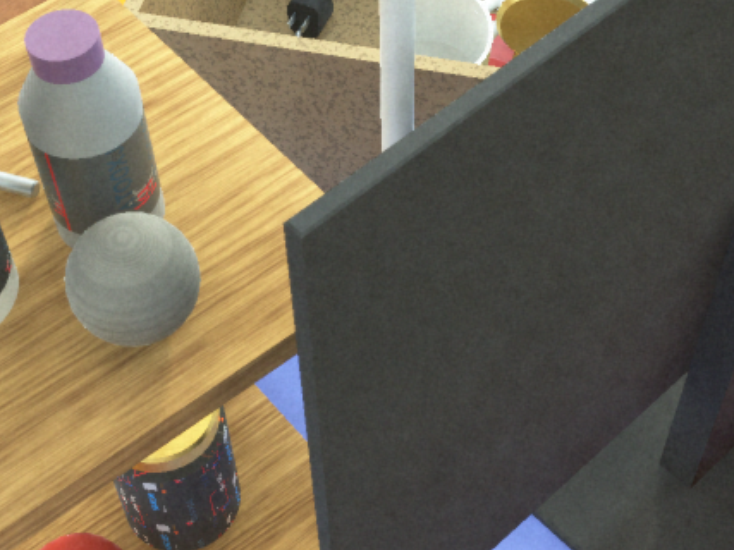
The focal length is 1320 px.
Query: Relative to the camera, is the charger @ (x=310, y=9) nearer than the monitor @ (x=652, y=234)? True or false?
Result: False
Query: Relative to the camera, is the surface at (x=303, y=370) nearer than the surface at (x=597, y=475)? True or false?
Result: True
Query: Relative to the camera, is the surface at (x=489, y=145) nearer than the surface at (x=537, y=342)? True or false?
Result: True
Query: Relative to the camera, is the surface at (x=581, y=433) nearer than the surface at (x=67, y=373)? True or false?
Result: False
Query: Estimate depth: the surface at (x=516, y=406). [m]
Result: Roughly 0.599 m
